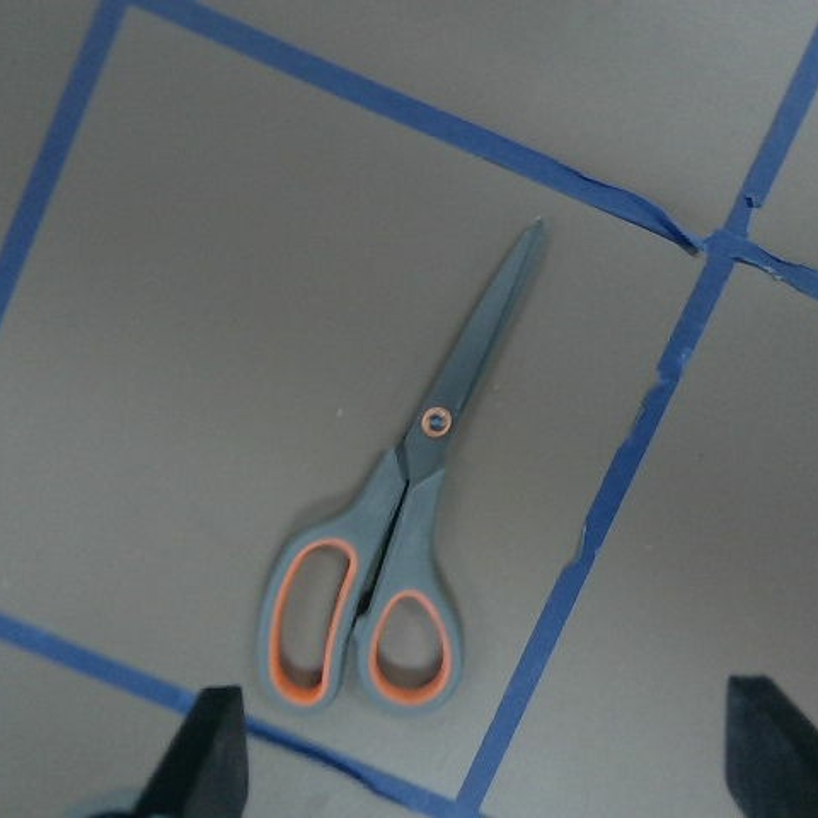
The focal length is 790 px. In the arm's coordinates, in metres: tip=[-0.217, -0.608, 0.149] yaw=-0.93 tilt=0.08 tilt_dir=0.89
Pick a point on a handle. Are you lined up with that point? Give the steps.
Handle: pixel (408, 575)
Going straight down, the gripper lands at: (463, 552)
Offset right in the picture ≈ -0.021 m
Offset up in the picture ≈ -0.007 m
Picture right, in the arm's axes = (cos(yaw), sin(yaw)) = (cos(-0.93), sin(-0.93)) = (0.598, -0.802)
Picture up, in the arm's axes = (-sin(yaw), cos(yaw)) = (0.802, 0.598)
Move = offset right × picture right + offset up × picture up = -0.021 × (0.598, -0.802) + (-0.007) × (0.802, 0.598) = (-0.018, 0.013) m
Goal = tip + move = (-0.217, -0.608) + (-0.018, 0.013) = (-0.235, -0.595) m
Length of the move = √((-0.018)² + 0.013²) = 0.022 m
Lined up (within 0.02 m)? 0.022 ≥ 0.02, so no
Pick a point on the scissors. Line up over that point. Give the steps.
Scissors: pixel (380, 535)
Going straight down, the gripper lands at: (463, 552)
Offset right in the picture ≈ -0.031 m
Offset up in the picture ≈ 0.008 m
Picture right, in the arm's axes = (cos(yaw), sin(yaw)) = (cos(-0.93), sin(-0.93)) = (0.598, -0.802)
Picture up, in the arm's axes = (-sin(yaw), cos(yaw)) = (0.802, 0.598)
Move = offset right × picture right + offset up × picture up = -0.031 × (0.598, -0.802) + 0.008 × (0.802, 0.598) = (-0.012, 0.030) m
Goal = tip + move = (-0.217, -0.608) + (-0.012, 0.030) = (-0.229, -0.578) m
Length of the move = √((-0.012)² + 0.030²) = 0.032 m
Lined up before moving (within 0.02 m)? 0.032 ≥ 0.02, so no
